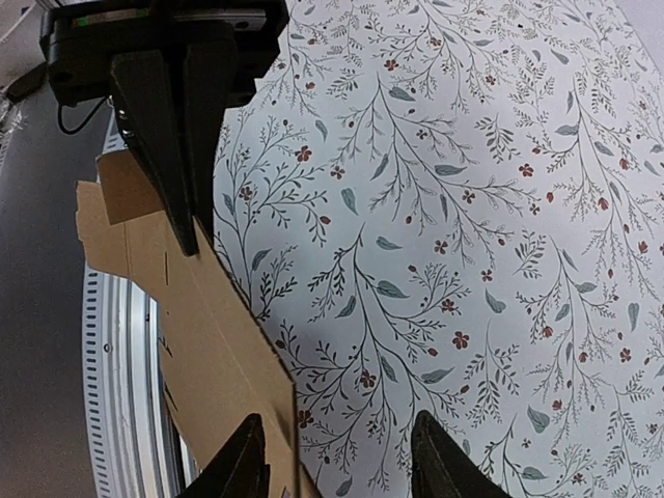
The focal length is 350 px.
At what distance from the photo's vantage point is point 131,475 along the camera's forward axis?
32.0cm

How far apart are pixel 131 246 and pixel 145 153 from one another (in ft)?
0.511

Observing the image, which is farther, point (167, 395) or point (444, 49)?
point (444, 49)

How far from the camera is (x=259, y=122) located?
40.3 cm

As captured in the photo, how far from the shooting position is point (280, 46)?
432mm

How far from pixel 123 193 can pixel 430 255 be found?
272 mm

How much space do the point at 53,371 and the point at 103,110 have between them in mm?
406

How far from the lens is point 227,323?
0.121 metres

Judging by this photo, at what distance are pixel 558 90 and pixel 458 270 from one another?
0.282 metres

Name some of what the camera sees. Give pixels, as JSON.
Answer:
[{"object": "sheet", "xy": [197, 342]}]

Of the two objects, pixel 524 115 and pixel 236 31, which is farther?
pixel 524 115

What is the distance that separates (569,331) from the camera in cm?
30.0

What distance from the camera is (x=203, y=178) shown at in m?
0.122

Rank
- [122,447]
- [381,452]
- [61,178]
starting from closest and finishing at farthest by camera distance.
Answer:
[381,452] → [122,447] → [61,178]

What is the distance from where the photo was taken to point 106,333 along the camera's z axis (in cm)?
36.5

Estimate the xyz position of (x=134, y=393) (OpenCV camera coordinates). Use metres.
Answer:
(-0.232, 0.170, 0.344)

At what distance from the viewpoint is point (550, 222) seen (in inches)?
12.93

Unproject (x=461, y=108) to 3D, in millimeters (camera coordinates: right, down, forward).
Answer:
(148, -162, 373)
